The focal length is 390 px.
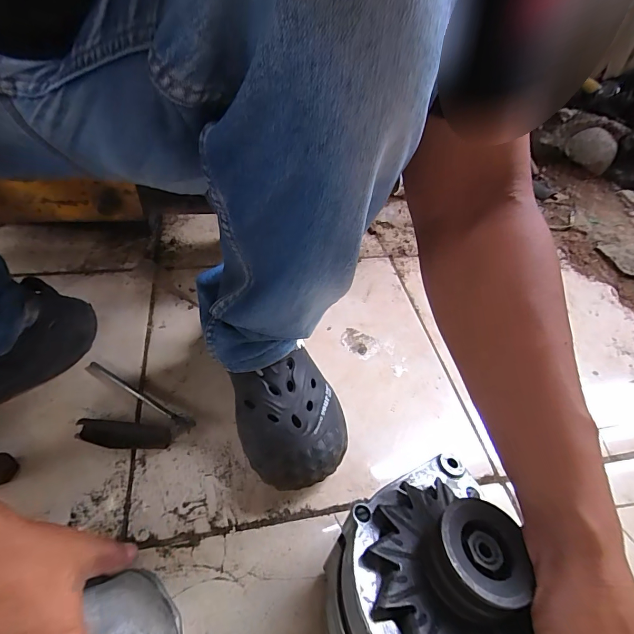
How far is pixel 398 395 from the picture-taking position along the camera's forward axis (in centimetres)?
49.9

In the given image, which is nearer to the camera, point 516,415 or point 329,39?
point 329,39

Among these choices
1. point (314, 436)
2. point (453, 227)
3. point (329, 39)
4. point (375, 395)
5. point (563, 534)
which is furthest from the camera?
point (375, 395)

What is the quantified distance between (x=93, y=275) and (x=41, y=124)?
12.61 inches

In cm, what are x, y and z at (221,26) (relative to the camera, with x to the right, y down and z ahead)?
(-4.0, -12.2, 16.2)

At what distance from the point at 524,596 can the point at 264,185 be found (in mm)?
276

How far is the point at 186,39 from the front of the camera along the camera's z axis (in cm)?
16.3

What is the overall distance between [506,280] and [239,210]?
174mm

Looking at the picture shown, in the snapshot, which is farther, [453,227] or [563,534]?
[453,227]

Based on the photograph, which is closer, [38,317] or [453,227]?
[453,227]

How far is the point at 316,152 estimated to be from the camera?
0.18 metres

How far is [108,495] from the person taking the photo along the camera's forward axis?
1.302 feet

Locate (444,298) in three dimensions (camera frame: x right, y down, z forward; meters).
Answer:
(0.094, -0.013, 0.284)

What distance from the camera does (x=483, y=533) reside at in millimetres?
246

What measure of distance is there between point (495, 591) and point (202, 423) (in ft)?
1.10

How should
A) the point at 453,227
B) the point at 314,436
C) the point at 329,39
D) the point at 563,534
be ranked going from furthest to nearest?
the point at 314,436, the point at 453,227, the point at 563,534, the point at 329,39

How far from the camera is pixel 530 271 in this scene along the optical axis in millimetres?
238

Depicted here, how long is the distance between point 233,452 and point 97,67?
0.37m

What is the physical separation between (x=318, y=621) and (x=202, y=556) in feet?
0.40

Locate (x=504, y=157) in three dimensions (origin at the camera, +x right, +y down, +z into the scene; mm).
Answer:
(118, -101, 244)

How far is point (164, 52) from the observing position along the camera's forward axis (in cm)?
17.2

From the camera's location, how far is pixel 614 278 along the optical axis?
679mm

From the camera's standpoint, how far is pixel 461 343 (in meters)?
0.27
